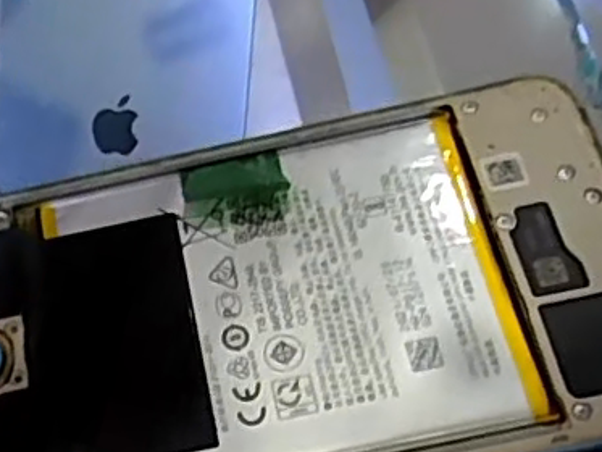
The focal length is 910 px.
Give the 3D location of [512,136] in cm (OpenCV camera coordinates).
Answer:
(4.1, -1.7, 18.5)

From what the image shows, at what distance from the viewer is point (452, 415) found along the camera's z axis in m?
0.16

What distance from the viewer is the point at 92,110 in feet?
1.53

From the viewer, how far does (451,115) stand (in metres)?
0.19

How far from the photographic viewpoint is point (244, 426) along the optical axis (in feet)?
0.51

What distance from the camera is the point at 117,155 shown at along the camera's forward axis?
1.536 feet

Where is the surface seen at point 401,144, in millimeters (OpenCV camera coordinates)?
(19, -16, 184)

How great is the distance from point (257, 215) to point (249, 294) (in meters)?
0.02

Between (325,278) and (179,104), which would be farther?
(179,104)

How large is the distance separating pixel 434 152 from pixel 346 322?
0.04 m

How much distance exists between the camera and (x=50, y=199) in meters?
0.18

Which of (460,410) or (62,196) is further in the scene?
(62,196)

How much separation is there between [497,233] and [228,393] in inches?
2.30

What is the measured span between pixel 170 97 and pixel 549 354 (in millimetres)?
343

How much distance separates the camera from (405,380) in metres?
0.16

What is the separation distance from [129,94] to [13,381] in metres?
0.32

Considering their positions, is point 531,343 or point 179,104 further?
point 179,104

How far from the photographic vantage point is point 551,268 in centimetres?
17.0

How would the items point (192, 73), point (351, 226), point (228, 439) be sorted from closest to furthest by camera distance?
point (228, 439) < point (351, 226) < point (192, 73)

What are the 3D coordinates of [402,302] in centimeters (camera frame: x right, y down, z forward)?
(1.8, 1.4, 16.7)

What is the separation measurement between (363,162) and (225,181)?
1.08 inches

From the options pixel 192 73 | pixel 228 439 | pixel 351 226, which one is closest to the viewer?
pixel 228 439

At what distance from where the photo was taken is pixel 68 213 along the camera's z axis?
17.8 centimetres
